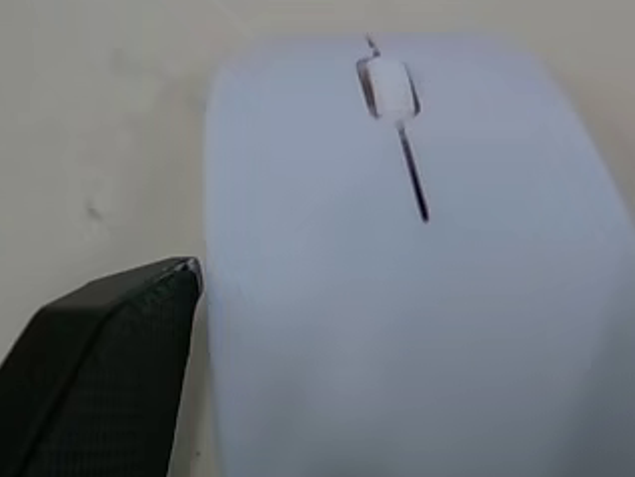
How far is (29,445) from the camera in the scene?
0.209 feet

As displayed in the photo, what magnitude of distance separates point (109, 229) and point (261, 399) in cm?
4.5

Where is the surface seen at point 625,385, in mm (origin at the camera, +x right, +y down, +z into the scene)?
(34, 16, 84)

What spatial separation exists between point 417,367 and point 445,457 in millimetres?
10

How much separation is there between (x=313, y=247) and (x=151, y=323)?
0.021m

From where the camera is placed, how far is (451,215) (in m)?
0.098

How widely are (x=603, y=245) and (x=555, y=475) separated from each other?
31mm

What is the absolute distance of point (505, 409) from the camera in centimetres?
8.2

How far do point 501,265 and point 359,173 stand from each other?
0.023 metres

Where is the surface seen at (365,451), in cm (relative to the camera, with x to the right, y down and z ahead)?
(0.5, 2.1, 8.0)

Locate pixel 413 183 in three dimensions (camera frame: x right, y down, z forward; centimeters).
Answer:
(1.3, -0.7, 10.2)

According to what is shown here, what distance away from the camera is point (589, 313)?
0.089m

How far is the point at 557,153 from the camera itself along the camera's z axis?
0.346 ft

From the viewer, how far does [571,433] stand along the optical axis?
0.265ft

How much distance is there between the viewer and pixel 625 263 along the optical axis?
0.094 metres

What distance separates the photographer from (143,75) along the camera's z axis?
13.8 centimetres

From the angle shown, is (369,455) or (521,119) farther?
(521,119)

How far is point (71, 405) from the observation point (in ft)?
0.225
